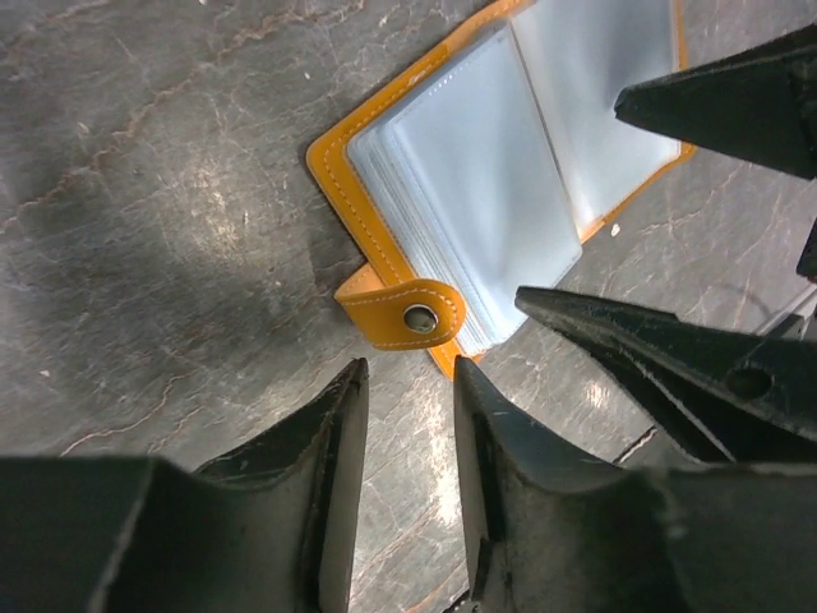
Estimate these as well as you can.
How far apart sideways are the gripper tips and the card holder at (384, 296), and in what direction? Answer in mm. Roughly is fine. Format: JSON Use signs: + is left.
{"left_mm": 6}
So how far away from us is the card holder at (384, 296) in this picture? Answer in mm. Roughly is fine. Format: JSON
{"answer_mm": 130}
